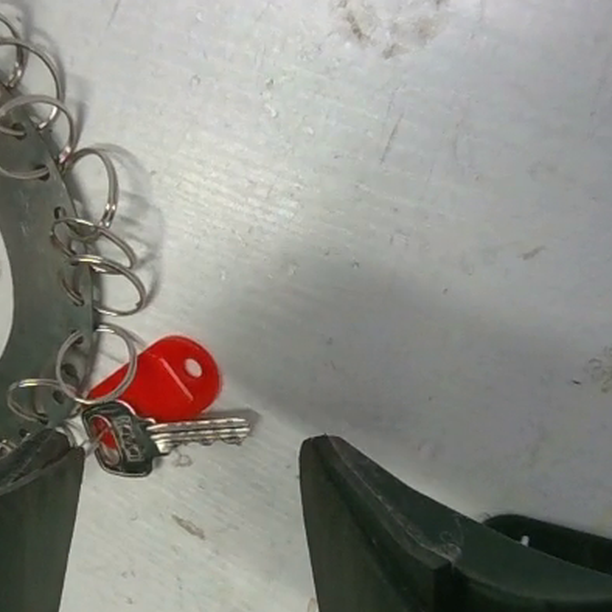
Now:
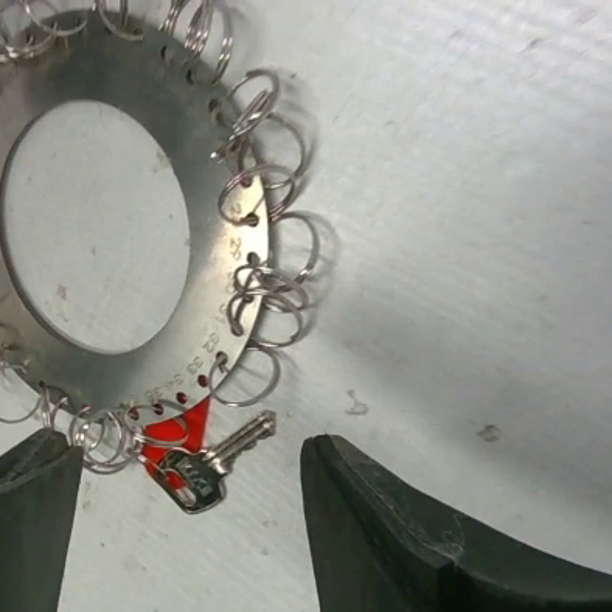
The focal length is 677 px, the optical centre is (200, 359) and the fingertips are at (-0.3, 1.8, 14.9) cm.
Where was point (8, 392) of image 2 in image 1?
out of view
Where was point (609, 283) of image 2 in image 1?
[386, 323]
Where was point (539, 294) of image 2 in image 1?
[325, 338]
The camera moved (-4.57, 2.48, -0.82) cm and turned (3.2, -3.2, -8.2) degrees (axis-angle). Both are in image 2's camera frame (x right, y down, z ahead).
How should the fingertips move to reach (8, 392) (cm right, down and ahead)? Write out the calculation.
In image 1: out of view, so can't triangulate
Depth ~ 28.1 cm
Right of the camera = (x - centre x) * depth / focal length = (8 - 200) * 28.1 / 677 = -8.0 cm
Down from the camera = (y - centre y) * depth / focal length = (392 - 359) * 28.1 / 677 = 1.4 cm
Offset = (right, down, depth) - fingertips = (-8.0, 1.4, 28.1) - (-0.3, 1.8, 14.9) = (-7.7, -0.4, 13.2) cm
Between the fingers? no
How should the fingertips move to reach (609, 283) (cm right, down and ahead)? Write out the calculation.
In image 1: (386, 323)
Lens distortion: small
Without the rotation = (386, 323) rotated by (-3.2, 3.2, 8.2) degrees = (428, 391)
Shift in x = 428 - 609 = -181 px
Pixels from centre = 428 - 200 = 228 px
Depth = (focal length * move right - pixels from centre * move ahead) / shift = (677 * (-4.57) - 228 * (-0.82)) / (-181) = (-3093.89 - (-186.96)) / (-181) = -2906.93 / (-181) = 16.1 cm
Right of the camera = (x - centre x) * depth / focal length = (609 - 200) * 16.1 / 677 = 9.7 cm
Down from the camera = (y - centre y) * depth / focal length = (283 - 359) * 16.1 / 677 = -1.8 cm
Offset = (right, down, depth) - fingertips = (9.7, -1.8, 16.1) - (-0.3, 1.8, 14.9) = (10.0, -3.6, 1.2) cm
Between the fingers? no
